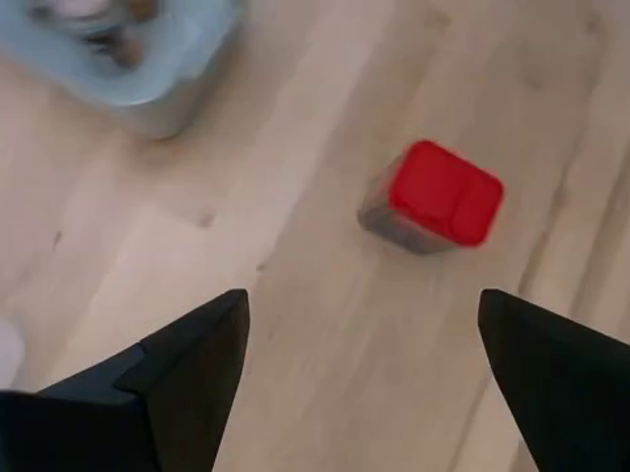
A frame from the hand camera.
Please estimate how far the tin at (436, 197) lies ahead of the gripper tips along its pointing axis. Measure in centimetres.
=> about 14.3 cm
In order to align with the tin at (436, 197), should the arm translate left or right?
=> right
